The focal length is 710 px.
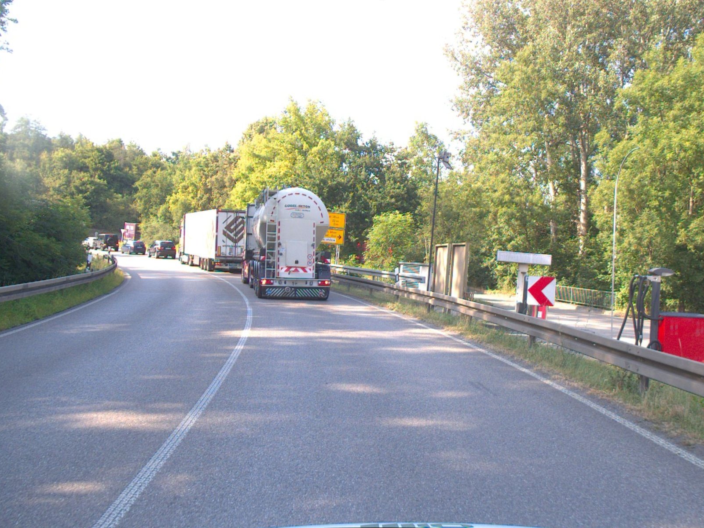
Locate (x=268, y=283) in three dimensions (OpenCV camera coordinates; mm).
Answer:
(-2846, 630, 24240)

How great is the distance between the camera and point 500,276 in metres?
54.7

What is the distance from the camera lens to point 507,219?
46.9 metres

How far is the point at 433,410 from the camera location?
7.21m

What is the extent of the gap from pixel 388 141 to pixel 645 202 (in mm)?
25714

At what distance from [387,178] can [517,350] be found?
44509 millimetres

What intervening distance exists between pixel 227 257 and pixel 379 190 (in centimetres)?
1473

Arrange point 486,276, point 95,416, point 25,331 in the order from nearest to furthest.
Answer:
point 95,416 → point 25,331 → point 486,276

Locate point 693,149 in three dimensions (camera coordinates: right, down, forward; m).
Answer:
(17.09, -5.46, 34.92)

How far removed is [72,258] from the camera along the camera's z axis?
23.5 meters

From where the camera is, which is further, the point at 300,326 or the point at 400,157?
the point at 400,157

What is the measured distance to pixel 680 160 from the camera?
125 ft

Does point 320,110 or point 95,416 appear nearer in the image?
point 95,416

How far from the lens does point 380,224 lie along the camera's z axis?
44871 mm

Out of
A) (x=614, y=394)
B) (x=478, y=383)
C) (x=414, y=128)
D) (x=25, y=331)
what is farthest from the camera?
(x=414, y=128)

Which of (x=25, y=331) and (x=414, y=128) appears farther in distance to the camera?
(x=414, y=128)

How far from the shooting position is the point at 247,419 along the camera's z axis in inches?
263

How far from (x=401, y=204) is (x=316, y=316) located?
3754 cm

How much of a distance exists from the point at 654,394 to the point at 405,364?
3.59 meters

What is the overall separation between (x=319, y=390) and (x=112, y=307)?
12697 millimetres

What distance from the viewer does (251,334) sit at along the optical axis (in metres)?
13.7

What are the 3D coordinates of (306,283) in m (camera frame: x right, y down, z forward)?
(-1.57, 0.63, 24.31)

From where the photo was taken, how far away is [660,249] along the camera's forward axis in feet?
122
